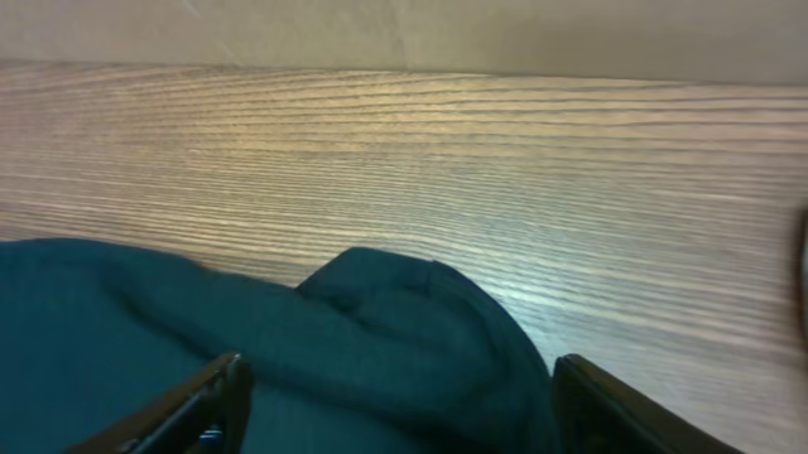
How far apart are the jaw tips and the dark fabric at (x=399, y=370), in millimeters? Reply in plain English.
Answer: The gap from the gripper tips to the dark fabric at (x=399, y=370) is around 123 millimeters.
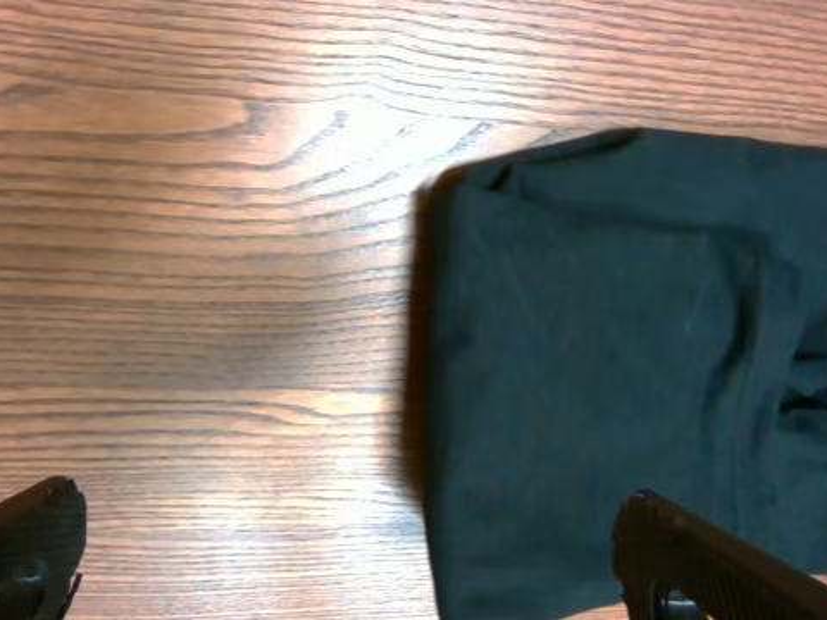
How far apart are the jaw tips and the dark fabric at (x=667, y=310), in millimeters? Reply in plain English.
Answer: The gap from the gripper tips to the dark fabric at (x=667, y=310) is around 206 millimeters.
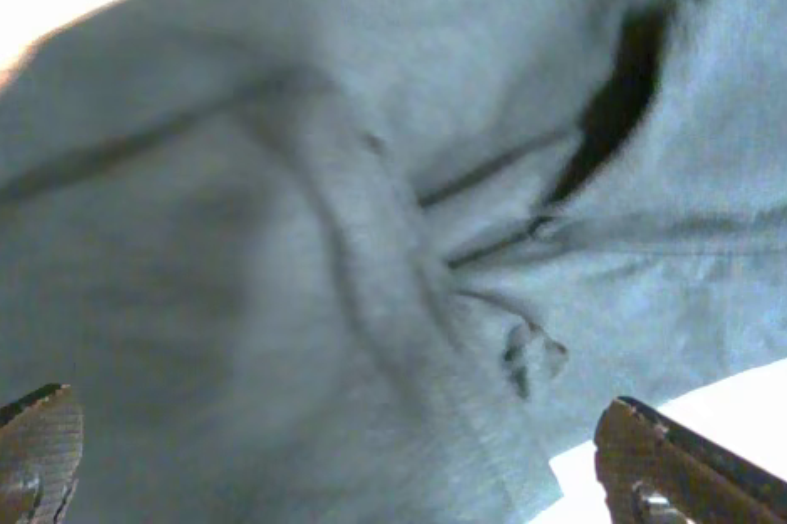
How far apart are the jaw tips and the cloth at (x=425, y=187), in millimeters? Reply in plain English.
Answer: The gap from the gripper tips to the cloth at (x=425, y=187) is around 114 millimeters.
